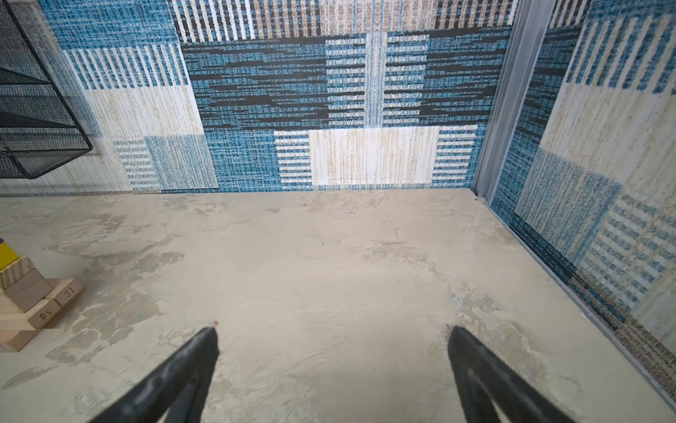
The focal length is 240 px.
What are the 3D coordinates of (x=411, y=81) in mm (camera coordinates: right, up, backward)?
(137, 210, -425)

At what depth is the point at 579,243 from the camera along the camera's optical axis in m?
0.305

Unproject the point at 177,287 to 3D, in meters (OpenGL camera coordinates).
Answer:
(-0.189, -0.090, -0.289)

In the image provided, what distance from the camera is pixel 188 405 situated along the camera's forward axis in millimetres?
80

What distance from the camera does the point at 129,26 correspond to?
40.2 cm

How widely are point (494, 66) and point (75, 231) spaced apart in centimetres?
74.9

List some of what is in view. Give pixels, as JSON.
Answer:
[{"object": "yellow cube", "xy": [7, 255]}]

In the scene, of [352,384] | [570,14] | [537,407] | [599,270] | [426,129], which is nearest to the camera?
[537,407]

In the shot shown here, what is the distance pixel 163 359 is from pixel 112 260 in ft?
0.653

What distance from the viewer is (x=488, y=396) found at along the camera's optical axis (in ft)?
0.243

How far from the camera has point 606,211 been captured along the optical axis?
0.892 feet

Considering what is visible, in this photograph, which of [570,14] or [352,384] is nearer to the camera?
[352,384]

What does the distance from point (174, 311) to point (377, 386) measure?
0.732ft

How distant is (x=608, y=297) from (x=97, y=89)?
83.9 cm

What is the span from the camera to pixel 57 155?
1.507 ft

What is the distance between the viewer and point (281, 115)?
46.2 centimetres

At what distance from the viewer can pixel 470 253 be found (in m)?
0.319

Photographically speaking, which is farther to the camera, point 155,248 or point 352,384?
point 155,248
